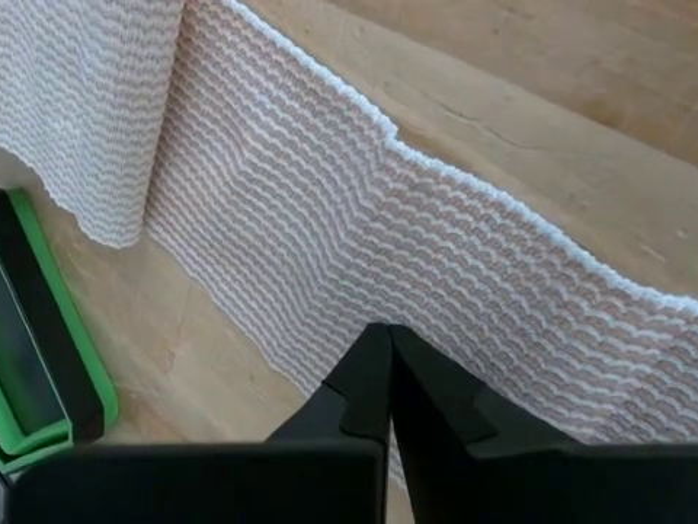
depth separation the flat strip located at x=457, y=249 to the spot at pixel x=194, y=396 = 2.5 inches
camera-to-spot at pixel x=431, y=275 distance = 4.0 inches
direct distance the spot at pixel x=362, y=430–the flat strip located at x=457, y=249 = 1.9 inches
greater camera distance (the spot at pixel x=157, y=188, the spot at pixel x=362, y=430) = the spot at pixel x=157, y=188
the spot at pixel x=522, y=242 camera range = 3.5 inches
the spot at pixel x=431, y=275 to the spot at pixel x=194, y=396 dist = 4.0 inches
